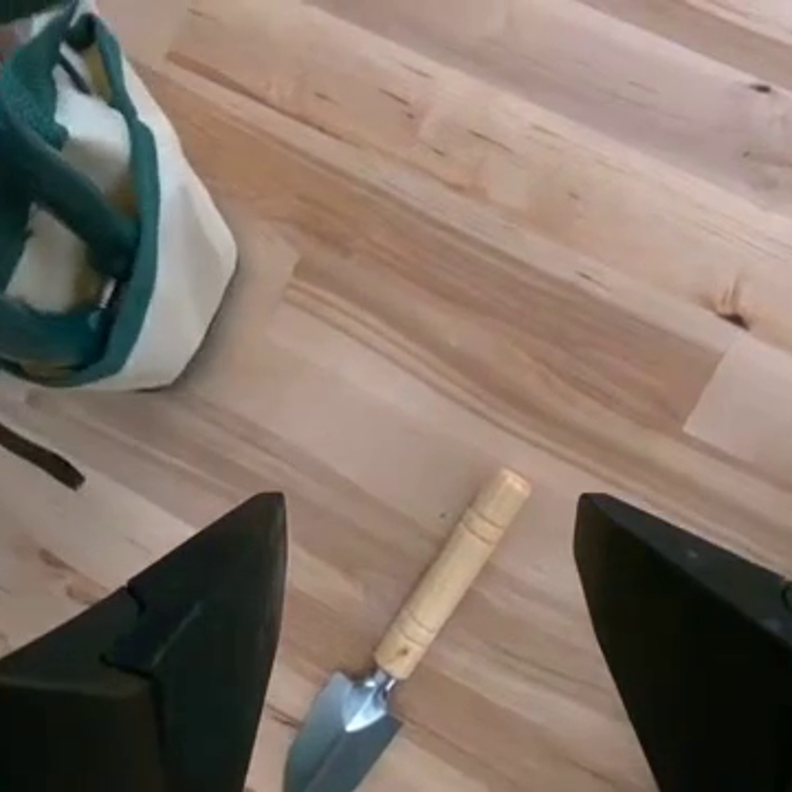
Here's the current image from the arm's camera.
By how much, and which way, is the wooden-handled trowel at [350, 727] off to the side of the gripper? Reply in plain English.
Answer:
With respect to the gripper tips, the lateral displacement of the wooden-handled trowel at [350, 727] is 2.2 centimeters left.
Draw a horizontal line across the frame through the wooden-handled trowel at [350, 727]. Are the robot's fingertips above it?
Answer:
Yep.
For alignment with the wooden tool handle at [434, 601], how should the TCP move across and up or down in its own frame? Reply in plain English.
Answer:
The in-plane displacement from the gripper axis to the wooden tool handle at [434, 601] amounts to 1.1 centimeters right and 11.4 centimeters down.
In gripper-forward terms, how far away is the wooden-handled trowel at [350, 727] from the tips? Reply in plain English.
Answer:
The fingertips would draw level with the wooden-handled trowel at [350, 727] after a forward move of 12.3 centimeters.
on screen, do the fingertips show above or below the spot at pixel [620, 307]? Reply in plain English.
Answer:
In the picture, the fingertips are below the spot at pixel [620, 307].
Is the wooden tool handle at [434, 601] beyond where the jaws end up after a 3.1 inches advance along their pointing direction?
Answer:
yep
